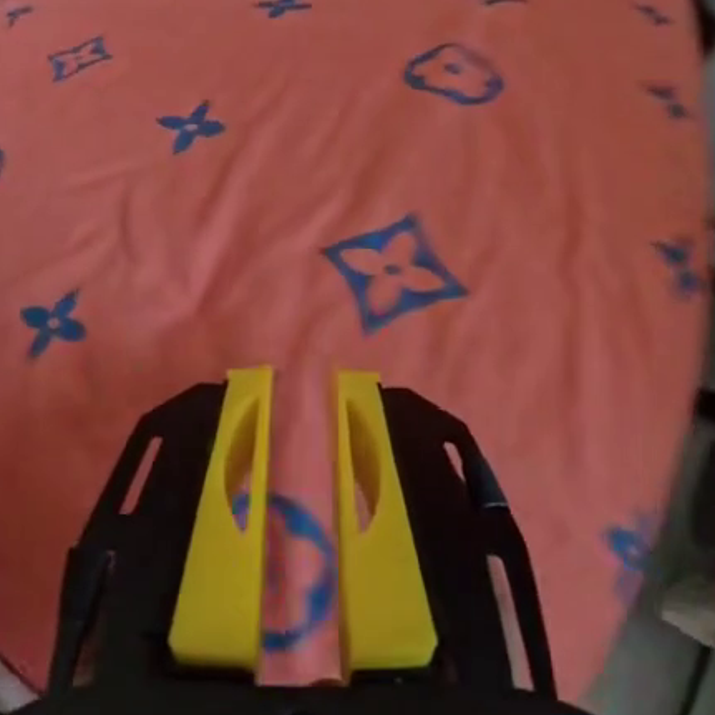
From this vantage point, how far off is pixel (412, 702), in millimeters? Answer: Its depth is about 48 millimeters.
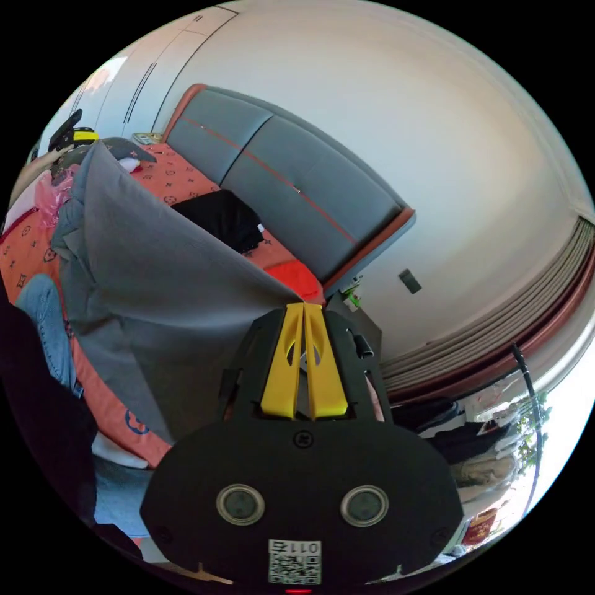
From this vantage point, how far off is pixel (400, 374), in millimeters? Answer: Its depth is about 1244 millimeters.
